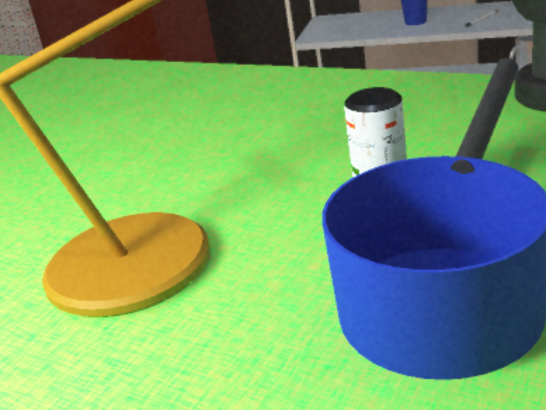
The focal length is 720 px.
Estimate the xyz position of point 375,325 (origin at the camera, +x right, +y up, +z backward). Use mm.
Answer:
(74, -86, -519)

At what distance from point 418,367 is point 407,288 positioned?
7.0cm

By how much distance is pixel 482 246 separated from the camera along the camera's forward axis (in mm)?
631

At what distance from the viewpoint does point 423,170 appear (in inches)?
24.28

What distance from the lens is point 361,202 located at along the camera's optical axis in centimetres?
61.3

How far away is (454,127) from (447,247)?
0.275m

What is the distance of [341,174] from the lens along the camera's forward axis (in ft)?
2.674

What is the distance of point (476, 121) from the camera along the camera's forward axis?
0.638 meters

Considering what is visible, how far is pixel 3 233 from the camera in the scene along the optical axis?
817 mm

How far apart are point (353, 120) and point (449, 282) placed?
0.715 feet

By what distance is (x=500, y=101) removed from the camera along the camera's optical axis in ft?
2.168

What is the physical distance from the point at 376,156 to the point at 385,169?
4.0cm

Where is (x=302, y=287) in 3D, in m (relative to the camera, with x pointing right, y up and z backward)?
(0.026, -0.072, -0.641)

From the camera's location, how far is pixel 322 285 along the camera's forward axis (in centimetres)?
63.8

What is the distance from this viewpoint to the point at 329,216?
0.569m

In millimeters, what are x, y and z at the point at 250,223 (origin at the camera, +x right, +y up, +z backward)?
(-23, -20, -751)
